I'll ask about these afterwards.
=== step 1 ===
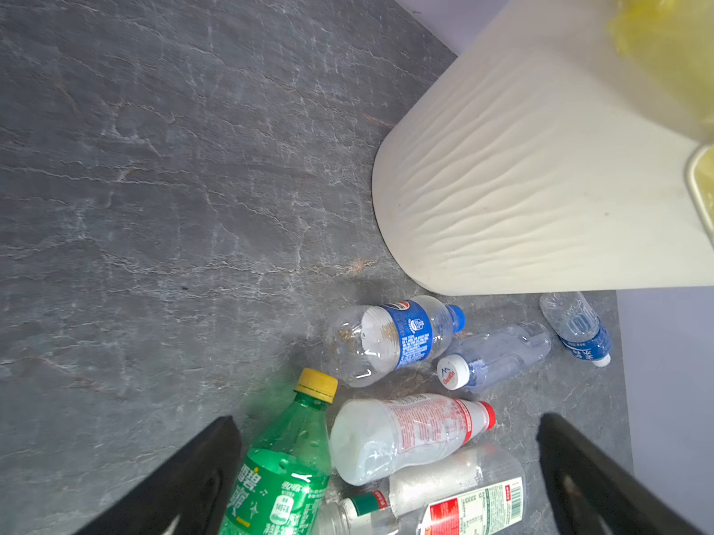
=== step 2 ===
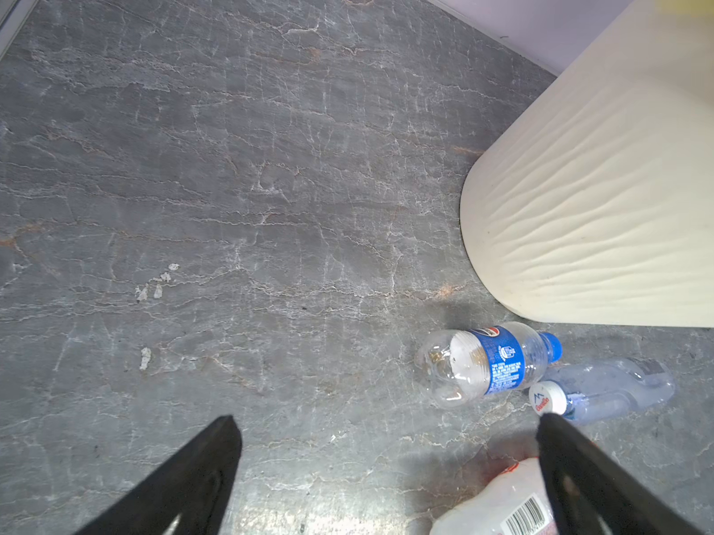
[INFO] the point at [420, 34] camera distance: 38 centimeters
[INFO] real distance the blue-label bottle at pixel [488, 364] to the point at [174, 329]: 26 centimeters
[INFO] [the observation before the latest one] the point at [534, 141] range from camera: 17 centimeters
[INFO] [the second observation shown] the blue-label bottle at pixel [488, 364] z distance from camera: 25 centimeters
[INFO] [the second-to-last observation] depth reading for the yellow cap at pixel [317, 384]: 23 centimeters
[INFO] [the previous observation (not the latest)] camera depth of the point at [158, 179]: 24 centimeters
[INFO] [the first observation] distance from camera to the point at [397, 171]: 29 centimeters
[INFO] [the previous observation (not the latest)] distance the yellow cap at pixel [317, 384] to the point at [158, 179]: 19 centimeters
